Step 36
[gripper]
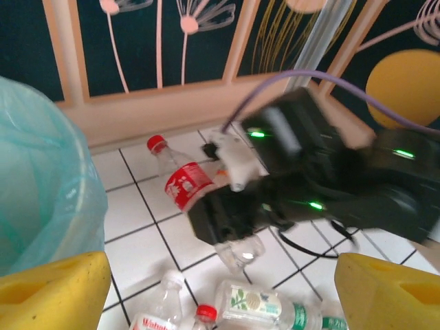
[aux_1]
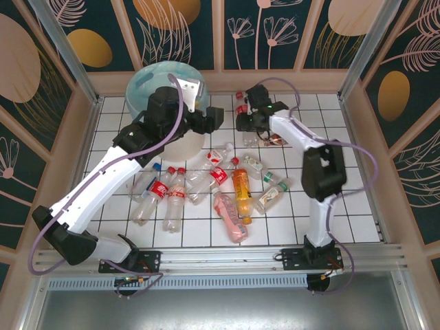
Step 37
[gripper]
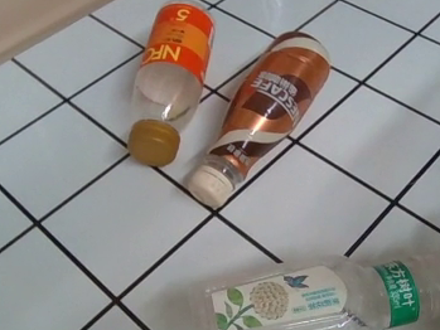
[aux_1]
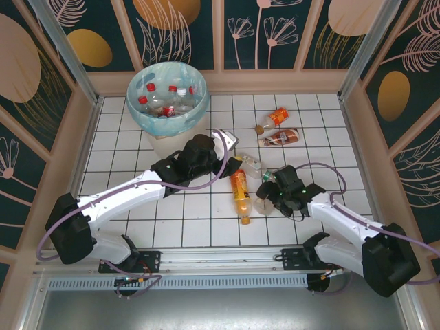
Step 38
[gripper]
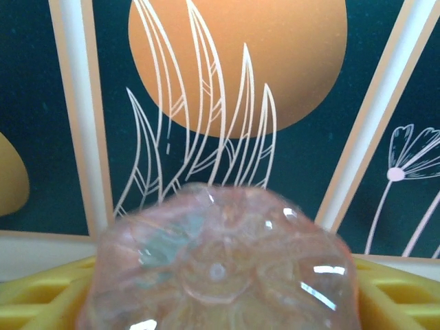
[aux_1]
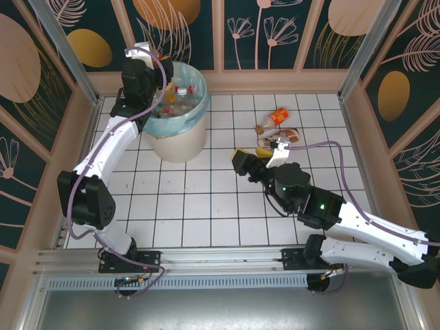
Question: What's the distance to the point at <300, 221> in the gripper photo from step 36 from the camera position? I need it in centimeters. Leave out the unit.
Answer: 26.5

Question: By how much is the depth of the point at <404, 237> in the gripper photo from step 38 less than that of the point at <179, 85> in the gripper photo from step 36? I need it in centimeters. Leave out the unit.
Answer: 16.3

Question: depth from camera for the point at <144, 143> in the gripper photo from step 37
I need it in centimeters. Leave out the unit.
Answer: 40.1

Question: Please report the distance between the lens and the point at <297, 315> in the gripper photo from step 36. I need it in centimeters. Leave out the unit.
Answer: 40.6

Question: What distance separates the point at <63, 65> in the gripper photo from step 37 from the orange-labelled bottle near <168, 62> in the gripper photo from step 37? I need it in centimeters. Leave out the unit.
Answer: 15.5

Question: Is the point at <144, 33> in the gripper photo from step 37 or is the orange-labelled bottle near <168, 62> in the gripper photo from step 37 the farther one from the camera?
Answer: point at <144, 33> in the gripper photo from step 37

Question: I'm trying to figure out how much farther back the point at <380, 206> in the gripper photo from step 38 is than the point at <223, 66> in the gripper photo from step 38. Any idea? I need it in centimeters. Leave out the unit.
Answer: 11.2

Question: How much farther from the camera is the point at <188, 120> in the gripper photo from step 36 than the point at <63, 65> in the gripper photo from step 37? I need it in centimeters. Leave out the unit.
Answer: 18.3

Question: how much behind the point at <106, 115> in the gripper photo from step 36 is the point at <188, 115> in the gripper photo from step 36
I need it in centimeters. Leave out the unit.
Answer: 13.1

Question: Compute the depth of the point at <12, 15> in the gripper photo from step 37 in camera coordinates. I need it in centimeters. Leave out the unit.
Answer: 56.1

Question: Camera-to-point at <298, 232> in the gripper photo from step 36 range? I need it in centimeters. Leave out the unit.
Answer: 56.2

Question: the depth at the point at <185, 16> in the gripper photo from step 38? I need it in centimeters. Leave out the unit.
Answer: 27.2

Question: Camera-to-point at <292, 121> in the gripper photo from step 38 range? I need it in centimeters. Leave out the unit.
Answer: 33.5

